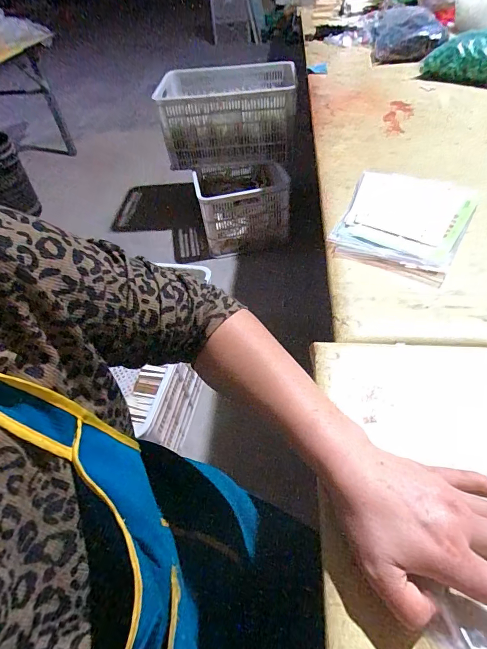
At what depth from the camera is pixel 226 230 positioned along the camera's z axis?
1648 millimetres

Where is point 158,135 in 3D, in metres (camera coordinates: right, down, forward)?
(-0.560, -1.258, 2.349)

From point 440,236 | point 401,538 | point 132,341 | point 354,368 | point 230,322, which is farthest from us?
point 440,236

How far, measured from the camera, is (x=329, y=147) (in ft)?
2.66

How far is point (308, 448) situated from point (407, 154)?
0.70 meters

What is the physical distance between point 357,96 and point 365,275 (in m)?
0.78

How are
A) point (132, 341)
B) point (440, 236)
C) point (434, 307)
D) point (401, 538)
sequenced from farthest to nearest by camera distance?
point (440, 236) > point (434, 307) > point (132, 341) > point (401, 538)

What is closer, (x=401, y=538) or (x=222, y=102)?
(x=401, y=538)

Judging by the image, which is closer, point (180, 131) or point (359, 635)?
point (359, 635)

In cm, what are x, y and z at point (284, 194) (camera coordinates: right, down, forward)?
(18.0, -57.7, 157.2)

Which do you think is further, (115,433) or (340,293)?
(340,293)

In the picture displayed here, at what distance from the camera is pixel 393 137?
0.79 metres

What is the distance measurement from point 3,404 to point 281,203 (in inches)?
59.90

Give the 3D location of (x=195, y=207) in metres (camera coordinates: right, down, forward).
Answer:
(-0.284, -0.697, 2.131)

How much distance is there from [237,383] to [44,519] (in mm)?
175

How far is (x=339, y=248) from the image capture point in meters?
0.55

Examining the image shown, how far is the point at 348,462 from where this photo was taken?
291mm

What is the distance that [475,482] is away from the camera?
318mm

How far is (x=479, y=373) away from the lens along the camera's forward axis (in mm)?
391

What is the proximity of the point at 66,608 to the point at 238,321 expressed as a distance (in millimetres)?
249

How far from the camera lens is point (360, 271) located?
1.696 ft

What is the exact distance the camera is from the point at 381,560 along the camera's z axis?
26.2cm

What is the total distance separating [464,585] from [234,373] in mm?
225
